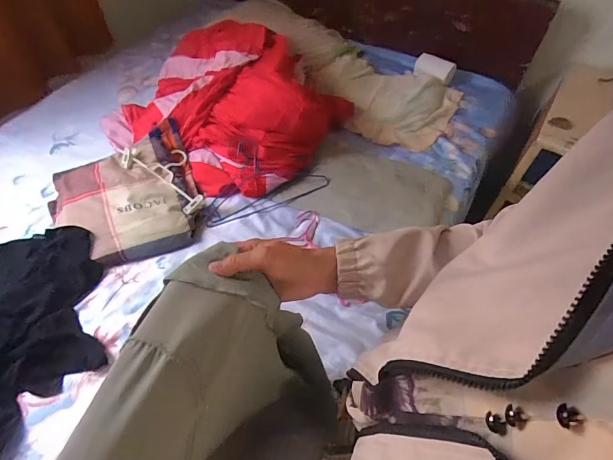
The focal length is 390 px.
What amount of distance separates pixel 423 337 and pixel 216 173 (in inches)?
37.71

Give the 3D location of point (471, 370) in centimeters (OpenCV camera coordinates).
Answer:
(9.5, 8.0, 22.2)

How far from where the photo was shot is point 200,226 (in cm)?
105.6

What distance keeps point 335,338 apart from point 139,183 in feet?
2.16

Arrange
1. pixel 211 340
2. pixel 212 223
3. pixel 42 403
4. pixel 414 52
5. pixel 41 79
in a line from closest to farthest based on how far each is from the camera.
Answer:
pixel 211 340 → pixel 42 403 → pixel 212 223 → pixel 414 52 → pixel 41 79

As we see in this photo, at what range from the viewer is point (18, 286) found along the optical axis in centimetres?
94.5

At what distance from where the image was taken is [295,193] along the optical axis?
1.12 meters

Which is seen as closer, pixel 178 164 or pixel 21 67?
pixel 178 164

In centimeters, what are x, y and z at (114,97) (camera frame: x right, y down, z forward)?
(-71.3, -49.3, 143.5)

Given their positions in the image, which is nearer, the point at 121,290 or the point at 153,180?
the point at 121,290

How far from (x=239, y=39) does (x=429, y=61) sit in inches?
28.54

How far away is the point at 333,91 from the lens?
55.12 inches

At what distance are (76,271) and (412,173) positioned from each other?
976 mm

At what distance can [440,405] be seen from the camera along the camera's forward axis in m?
0.25

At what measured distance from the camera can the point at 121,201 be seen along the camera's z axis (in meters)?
1.02

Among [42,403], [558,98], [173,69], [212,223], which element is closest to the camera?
[42,403]

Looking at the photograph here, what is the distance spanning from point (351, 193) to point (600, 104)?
3.424ft

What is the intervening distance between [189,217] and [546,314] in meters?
0.95

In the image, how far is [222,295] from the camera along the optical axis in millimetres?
402

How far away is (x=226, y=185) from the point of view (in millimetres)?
1135

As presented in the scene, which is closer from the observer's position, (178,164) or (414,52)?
(178,164)

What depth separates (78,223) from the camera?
1.01m

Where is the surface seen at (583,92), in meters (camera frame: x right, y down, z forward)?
(1.040, -0.515, 1.452)
